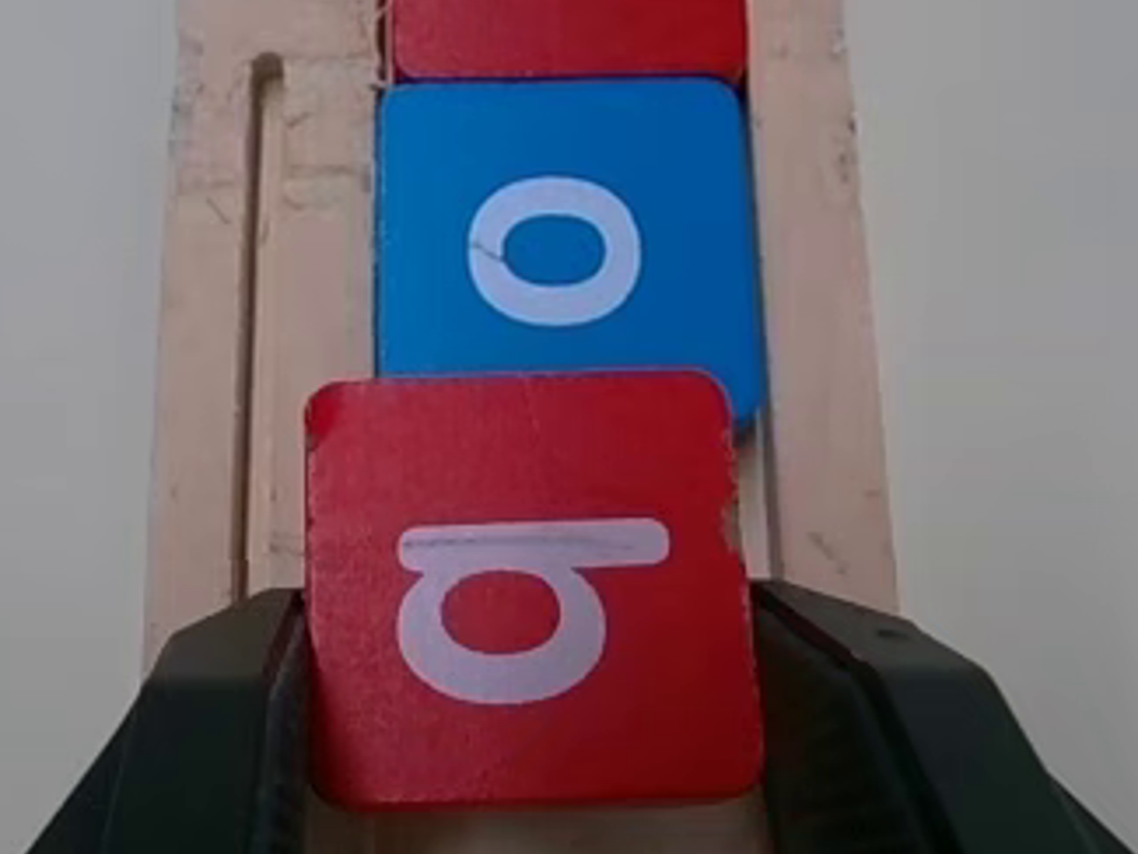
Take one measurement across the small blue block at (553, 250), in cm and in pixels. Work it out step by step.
Actual size ≈ 3.1 cm
Edges: (379, 250), (754, 250)
Apparent size = 754 - 379 = 375 px
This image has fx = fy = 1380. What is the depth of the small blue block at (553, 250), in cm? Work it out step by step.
Depth = focal length · actual size / apparent size = 1380 · 3.1 / 375 = 11.4 cm
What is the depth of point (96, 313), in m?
0.131
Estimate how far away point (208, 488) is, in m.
0.118
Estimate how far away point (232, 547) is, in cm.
11.7
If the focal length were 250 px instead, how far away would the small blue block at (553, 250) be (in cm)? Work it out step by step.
Depth = focal length · actual size / apparent size = 250 · 3.1 / 375 = 2.1 cm
